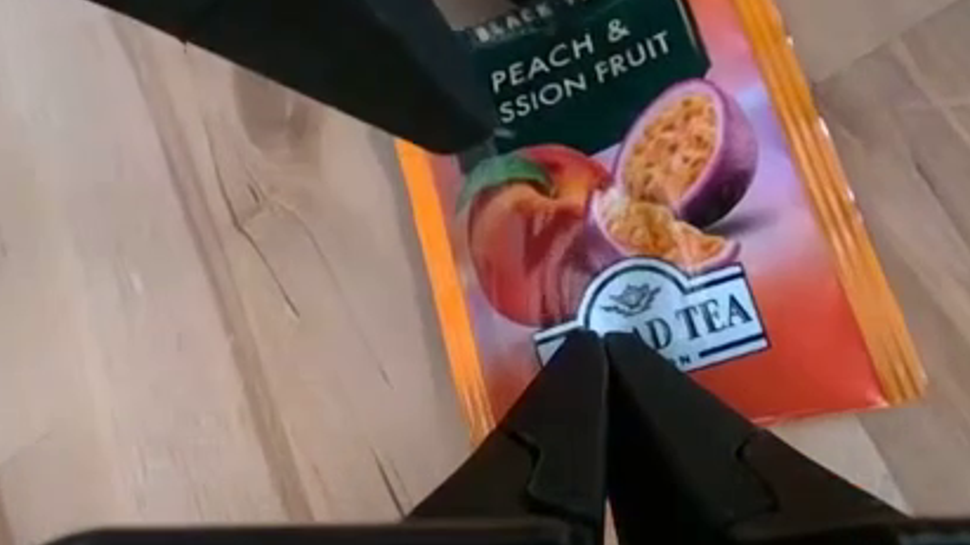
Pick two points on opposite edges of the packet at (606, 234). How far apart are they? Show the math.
Physical span ~ 6.2 cm
Edge pixels: (438, 302), (830, 145)
Span in the image = sqrt((830 - 438)**2 + (302 - 145)**2) = 422 px
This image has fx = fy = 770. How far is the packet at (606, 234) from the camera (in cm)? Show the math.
Distance from the camera = focal length * physical span / span in the image = 770 * 6.2 / 422 = 11.3 cm
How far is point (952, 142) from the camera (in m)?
0.10
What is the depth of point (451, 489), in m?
0.06
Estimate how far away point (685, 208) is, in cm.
10.6
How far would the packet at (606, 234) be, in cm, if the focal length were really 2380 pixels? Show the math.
Distance from the camera = focal length * physical span / span in the image = 2380 * 6.2 / 422 = 35.0 cm
